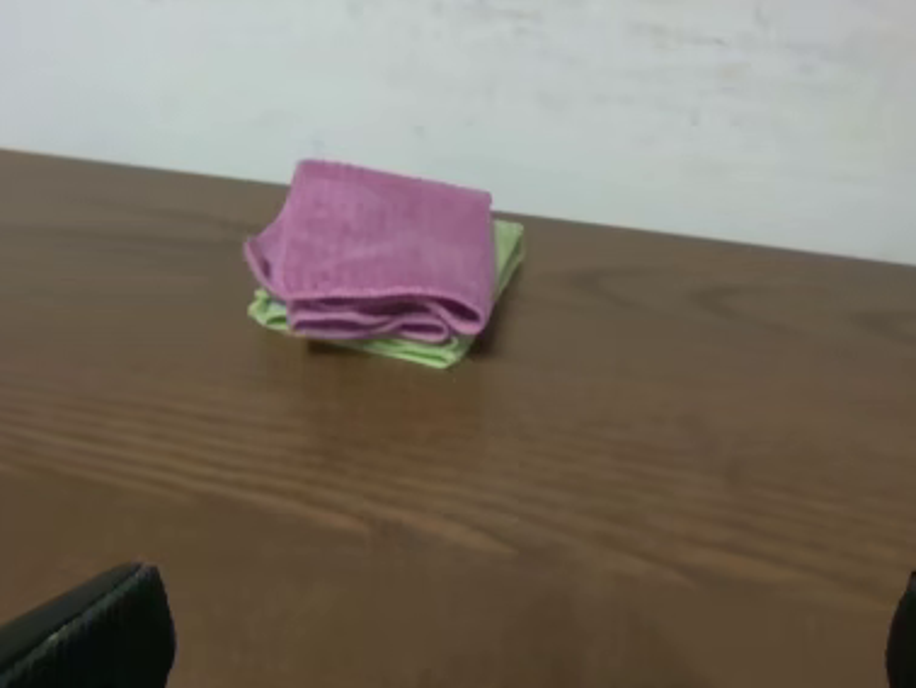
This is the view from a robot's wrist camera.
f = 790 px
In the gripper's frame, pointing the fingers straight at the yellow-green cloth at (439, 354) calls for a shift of 5 centimetres to the left and 13 centimetres down.
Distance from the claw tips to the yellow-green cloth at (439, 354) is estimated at 35 centimetres.
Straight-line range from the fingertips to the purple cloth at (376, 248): 35 centimetres.
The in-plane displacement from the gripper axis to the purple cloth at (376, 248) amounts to 8 centimetres to the left and 8 centimetres down.
